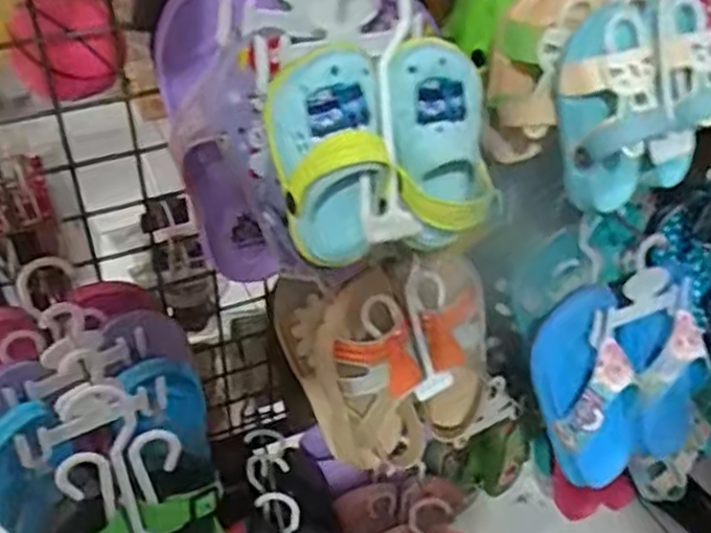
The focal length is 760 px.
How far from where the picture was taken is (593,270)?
689mm

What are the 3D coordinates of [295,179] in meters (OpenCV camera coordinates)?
(-0.032, -0.047, 0.407)

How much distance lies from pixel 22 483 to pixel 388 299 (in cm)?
30.9

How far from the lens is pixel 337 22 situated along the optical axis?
448 mm

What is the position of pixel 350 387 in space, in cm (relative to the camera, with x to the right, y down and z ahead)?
(-0.4, 10.1, 63.6)

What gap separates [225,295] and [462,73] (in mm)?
387

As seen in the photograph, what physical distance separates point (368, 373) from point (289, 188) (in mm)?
262

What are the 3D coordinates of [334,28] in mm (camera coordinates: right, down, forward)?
(-13, -140, 450)

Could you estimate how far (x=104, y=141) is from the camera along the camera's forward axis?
0.675m

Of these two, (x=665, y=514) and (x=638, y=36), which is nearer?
(x=638, y=36)

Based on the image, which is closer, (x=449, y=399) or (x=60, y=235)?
(x=60, y=235)

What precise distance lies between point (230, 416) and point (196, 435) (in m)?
0.214

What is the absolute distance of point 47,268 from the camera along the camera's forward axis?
0.597m

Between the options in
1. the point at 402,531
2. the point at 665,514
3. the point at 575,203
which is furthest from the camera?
the point at 665,514

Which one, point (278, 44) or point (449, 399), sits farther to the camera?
point (449, 399)

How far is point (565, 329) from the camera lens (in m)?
0.637

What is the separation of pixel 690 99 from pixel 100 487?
0.487 metres

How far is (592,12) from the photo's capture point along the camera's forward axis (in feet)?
1.594

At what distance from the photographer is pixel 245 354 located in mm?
796

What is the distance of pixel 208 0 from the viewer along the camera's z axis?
47.9cm

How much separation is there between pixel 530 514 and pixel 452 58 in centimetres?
90.8

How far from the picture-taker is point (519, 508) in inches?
45.66

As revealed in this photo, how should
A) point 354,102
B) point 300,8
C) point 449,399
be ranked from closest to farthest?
point 354,102 < point 300,8 < point 449,399
